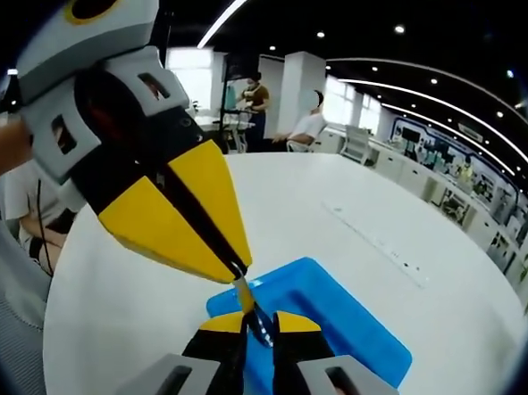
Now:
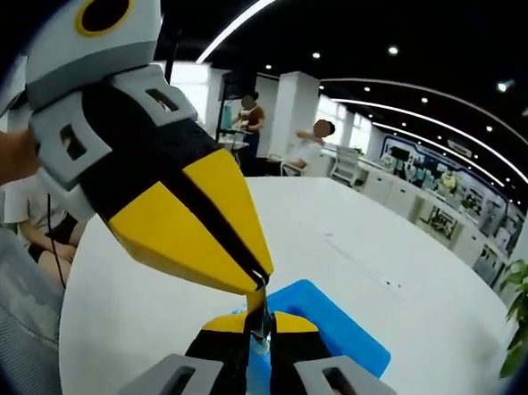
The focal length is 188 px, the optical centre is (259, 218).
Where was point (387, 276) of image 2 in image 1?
[402, 257]
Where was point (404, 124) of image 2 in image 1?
[414, 105]
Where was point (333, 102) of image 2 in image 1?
[341, 83]
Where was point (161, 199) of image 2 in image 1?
moved
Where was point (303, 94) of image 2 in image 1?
[309, 74]
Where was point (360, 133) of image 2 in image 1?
[369, 114]
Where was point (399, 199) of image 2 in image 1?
[411, 180]
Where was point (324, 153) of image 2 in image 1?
[334, 133]
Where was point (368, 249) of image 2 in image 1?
[381, 226]
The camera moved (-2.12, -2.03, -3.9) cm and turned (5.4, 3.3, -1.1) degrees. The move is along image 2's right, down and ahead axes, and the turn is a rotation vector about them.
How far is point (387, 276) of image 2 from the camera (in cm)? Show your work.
Match in image 1: (402, 257)
Lens distortion: too large to triangulate
Estimated depth ≈ 34.6 cm
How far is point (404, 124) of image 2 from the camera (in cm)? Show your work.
Match in image 1: (414, 105)
Lens distortion: too large to triangulate
Estimated depth ≈ 393.9 cm
